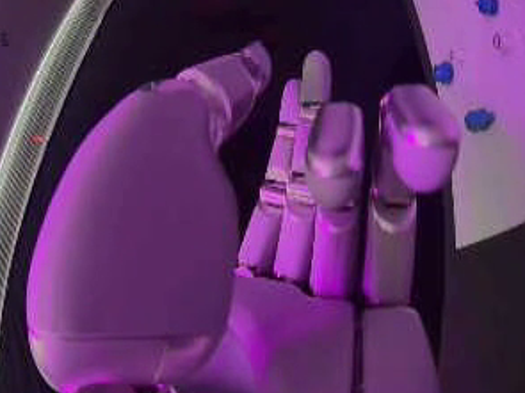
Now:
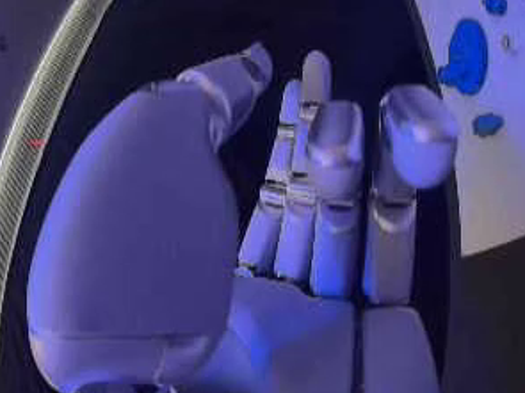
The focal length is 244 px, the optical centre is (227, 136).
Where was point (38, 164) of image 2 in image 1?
[39, 162]
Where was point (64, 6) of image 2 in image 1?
[67, 3]
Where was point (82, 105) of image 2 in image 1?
[84, 102]
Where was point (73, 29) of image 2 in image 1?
[75, 26]
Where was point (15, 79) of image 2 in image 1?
[16, 76]
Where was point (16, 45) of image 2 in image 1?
[18, 42]
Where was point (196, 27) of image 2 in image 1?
[197, 25]
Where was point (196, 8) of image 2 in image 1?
[197, 5]
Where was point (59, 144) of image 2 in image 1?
[61, 141]
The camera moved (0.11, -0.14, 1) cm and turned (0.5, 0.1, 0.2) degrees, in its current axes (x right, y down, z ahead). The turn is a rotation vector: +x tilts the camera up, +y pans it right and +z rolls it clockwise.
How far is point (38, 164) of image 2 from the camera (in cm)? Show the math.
Match in image 1: (39, 162)
Lens distortion: too large to triangulate
Estimated depth ~ 110.6 cm
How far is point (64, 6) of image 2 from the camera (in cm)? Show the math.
Match in image 1: (67, 3)
Lens distortion: too large to triangulate
Estimated depth ~ 119.0 cm
